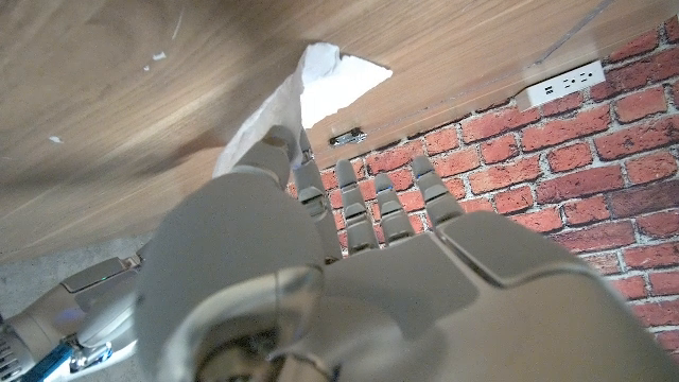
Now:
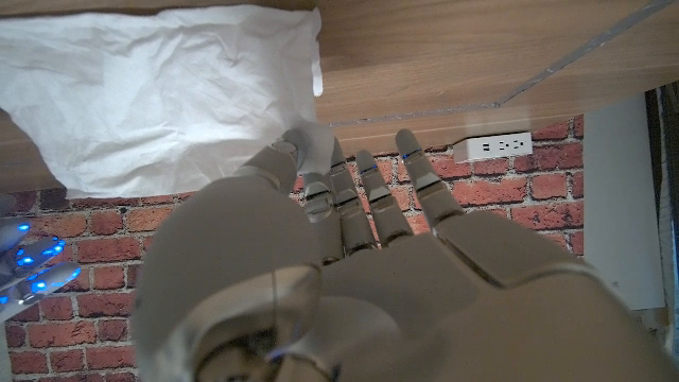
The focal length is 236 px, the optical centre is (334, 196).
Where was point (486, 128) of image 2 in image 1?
[546, 74]
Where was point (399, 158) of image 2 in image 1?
[463, 123]
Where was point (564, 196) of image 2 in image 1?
[664, 110]
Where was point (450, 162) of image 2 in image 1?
[515, 113]
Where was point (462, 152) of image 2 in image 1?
[524, 101]
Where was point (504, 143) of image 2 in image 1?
[569, 80]
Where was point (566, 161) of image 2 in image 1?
[660, 72]
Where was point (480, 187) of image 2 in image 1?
[553, 127]
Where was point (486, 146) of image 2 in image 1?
[549, 89]
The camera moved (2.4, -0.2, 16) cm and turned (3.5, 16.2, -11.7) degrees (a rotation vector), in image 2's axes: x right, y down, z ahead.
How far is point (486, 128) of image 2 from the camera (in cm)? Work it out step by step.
Same point in image 1: (546, 74)
Lens distortion: small, but non-square pixels can throw off triangulation
Depth ≈ 45.4 cm
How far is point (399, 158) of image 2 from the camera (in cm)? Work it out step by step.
Same point in image 1: (463, 123)
Lens distortion: small
Without the rotation = (463, 123) rotated by (-3.5, -16.2, 11.7) degrees = (394, 163)
Shift in x = 394 - 399 = -5 px, too small to triangulate
Depth ≈ 61.0 cm
